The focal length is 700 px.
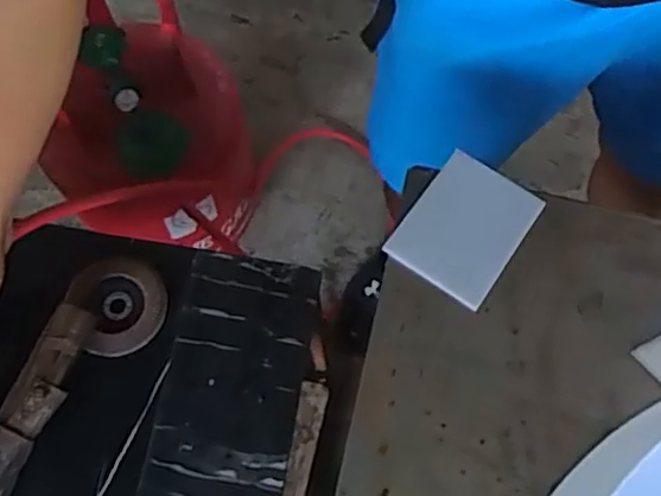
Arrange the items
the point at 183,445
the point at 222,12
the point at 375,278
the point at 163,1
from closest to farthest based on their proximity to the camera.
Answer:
the point at 183,445 < the point at 163,1 < the point at 375,278 < the point at 222,12

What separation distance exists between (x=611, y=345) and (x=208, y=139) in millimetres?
628

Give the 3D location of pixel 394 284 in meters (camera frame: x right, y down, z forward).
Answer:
(0.047, 0.026, 0.508)

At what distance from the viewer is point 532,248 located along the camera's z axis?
0.515 metres

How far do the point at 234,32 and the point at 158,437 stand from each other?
1.092m

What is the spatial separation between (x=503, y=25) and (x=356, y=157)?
32.15 inches

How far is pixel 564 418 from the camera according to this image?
478 millimetres

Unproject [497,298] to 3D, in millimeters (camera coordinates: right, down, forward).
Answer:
(122, 37, 503)

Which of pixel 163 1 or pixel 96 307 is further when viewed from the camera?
pixel 163 1

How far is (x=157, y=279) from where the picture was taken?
0.684 meters

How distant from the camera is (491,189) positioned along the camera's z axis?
0.529 meters

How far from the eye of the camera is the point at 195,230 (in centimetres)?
105.8

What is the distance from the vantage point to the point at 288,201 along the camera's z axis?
136.7 centimetres

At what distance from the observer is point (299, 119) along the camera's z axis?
4.698ft

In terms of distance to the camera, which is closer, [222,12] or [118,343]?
[118,343]

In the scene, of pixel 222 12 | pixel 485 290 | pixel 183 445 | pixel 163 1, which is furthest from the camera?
pixel 222 12

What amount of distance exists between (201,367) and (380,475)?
0.255m

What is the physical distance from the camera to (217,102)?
0.970 metres

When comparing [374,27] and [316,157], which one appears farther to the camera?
[316,157]

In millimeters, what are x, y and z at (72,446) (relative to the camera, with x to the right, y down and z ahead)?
(-235, 182, 645)

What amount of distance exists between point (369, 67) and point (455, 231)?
38.61 inches

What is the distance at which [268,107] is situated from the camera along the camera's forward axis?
4.720 feet
